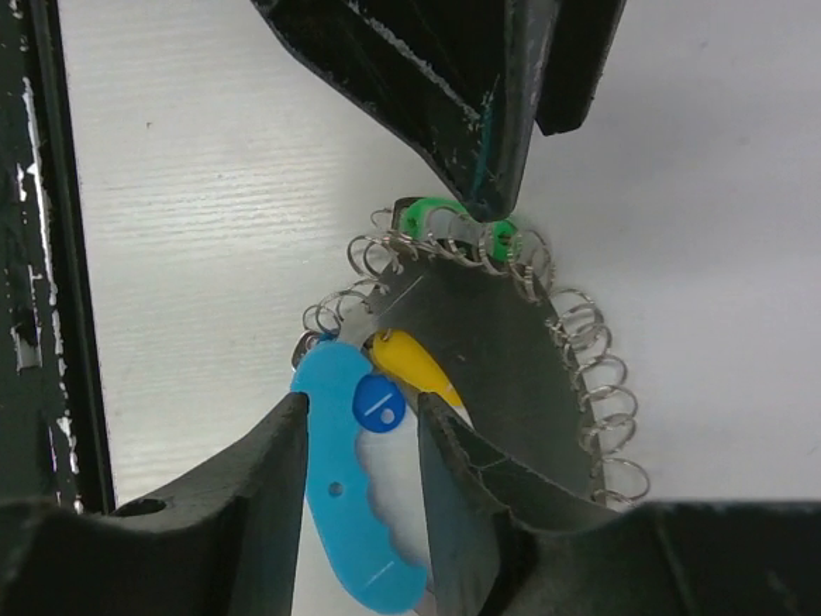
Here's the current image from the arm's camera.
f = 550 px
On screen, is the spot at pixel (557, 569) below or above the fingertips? Below.
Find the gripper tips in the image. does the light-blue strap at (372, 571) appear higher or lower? Lower.
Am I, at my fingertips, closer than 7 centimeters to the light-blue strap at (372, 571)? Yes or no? No.
